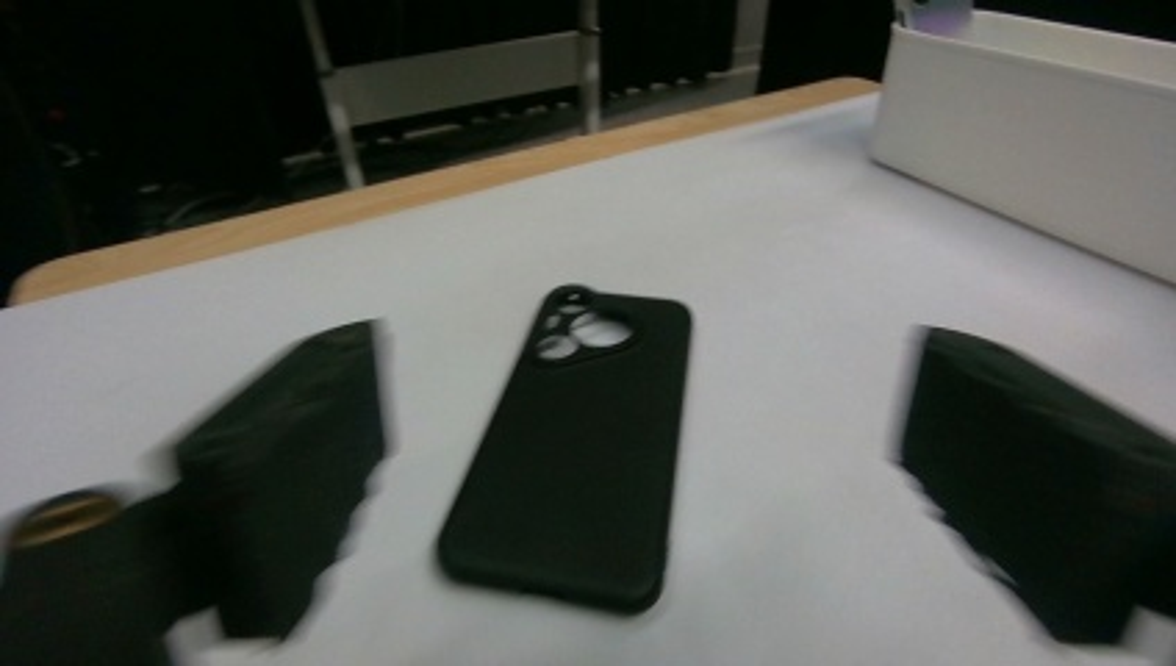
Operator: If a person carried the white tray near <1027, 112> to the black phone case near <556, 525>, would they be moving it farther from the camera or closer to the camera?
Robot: closer
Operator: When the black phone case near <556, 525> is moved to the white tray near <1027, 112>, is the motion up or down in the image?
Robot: up
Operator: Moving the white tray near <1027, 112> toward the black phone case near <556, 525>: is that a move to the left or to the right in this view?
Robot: left
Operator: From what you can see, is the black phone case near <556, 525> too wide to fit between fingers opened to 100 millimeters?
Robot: No
